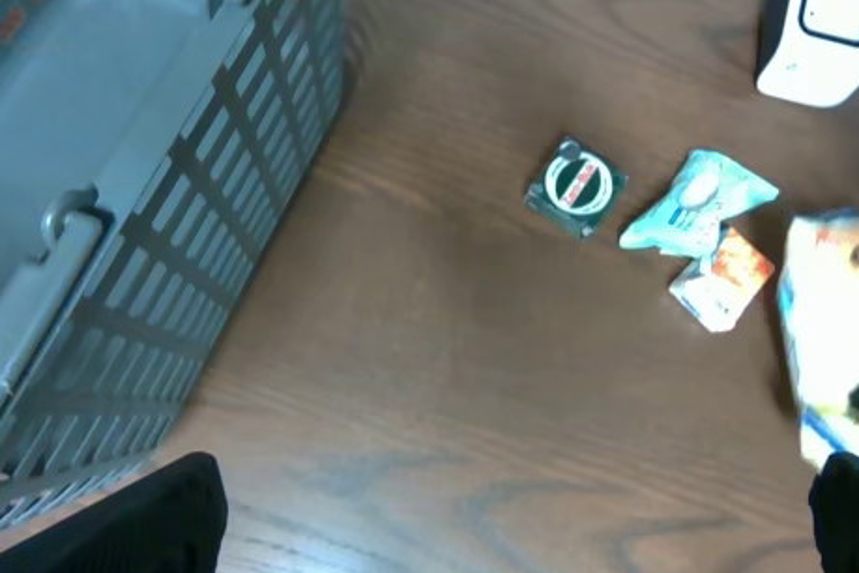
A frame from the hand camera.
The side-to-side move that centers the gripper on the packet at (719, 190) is 0.168 m to the right.
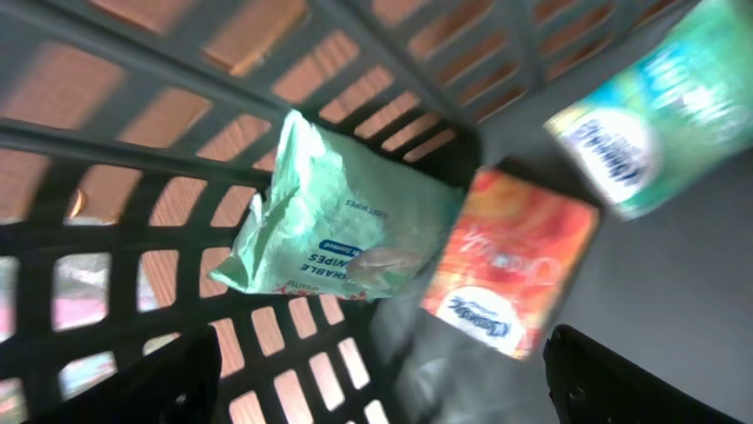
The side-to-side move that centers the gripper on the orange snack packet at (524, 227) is 0.062 m to the right.
